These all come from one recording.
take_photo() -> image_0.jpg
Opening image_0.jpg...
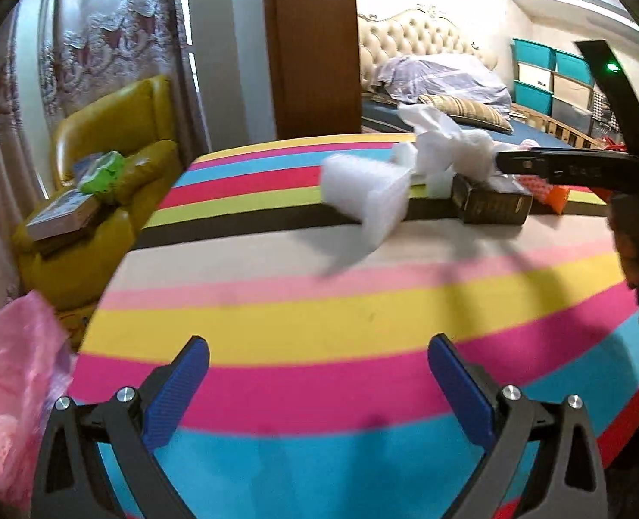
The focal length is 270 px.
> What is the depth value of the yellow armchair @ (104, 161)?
~33.8 inches
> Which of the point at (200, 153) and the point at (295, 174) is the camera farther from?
The point at (200, 153)
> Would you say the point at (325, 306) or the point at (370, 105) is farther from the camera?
The point at (370, 105)
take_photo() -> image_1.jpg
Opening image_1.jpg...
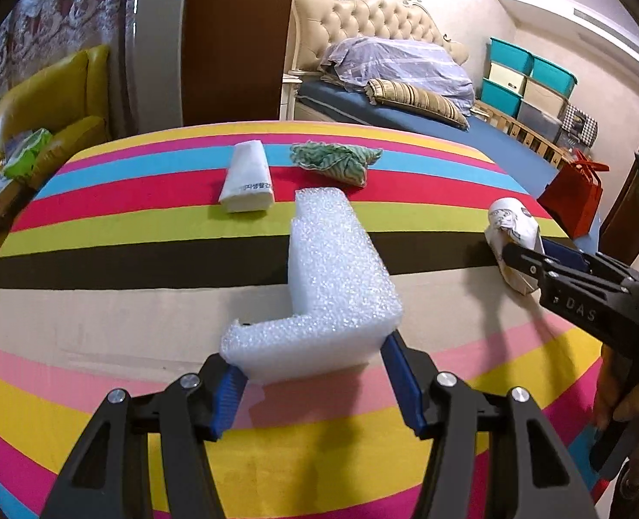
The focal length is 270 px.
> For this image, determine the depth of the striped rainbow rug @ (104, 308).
~5.0 inches
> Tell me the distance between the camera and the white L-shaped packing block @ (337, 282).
~3.9 inches
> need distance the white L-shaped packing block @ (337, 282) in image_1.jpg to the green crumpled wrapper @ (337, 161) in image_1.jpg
~6.5 inches
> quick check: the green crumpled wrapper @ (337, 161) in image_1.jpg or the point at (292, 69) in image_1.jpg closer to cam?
The green crumpled wrapper @ (337, 161) in image_1.jpg
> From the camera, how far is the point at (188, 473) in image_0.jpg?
~3.4 inches
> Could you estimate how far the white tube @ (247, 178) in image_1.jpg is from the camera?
~7.7 inches
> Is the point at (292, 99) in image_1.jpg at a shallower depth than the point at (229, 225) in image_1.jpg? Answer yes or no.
No
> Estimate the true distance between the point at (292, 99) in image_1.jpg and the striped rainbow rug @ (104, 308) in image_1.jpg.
~65.5 inches
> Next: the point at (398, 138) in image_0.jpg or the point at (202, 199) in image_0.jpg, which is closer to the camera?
The point at (202, 199) in image_0.jpg
